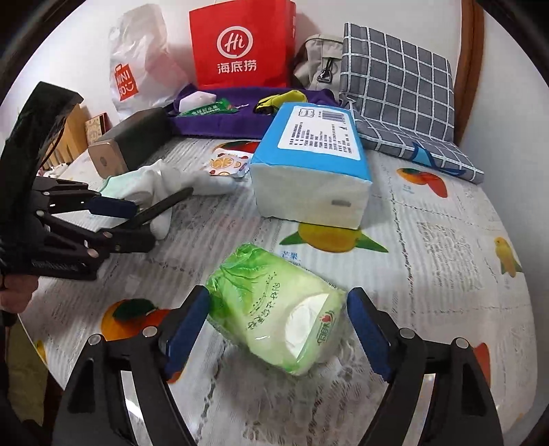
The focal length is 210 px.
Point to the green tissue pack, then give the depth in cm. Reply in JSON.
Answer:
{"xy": [275, 309], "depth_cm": 10.2}

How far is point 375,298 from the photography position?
133 mm

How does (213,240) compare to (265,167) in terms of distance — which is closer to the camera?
(265,167)

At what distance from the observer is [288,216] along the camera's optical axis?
0.174m

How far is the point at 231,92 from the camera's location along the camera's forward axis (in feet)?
1.321

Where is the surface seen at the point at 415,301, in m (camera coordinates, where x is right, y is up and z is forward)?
(0.102, -0.050, 0.129)

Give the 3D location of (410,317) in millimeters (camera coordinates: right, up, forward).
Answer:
(93, -60, 121)

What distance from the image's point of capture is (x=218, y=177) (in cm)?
20.3

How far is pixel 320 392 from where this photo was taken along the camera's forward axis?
0.094 m

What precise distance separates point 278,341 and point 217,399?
0.056 meters

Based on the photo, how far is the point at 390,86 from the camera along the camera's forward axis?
288mm

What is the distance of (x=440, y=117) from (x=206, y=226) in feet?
1.564

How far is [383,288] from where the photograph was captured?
0.137m

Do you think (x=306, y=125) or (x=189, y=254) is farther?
(x=306, y=125)

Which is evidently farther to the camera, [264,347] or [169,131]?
[169,131]

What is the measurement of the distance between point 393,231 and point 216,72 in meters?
0.498

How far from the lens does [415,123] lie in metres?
0.316

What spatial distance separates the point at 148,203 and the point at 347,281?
0.600ft
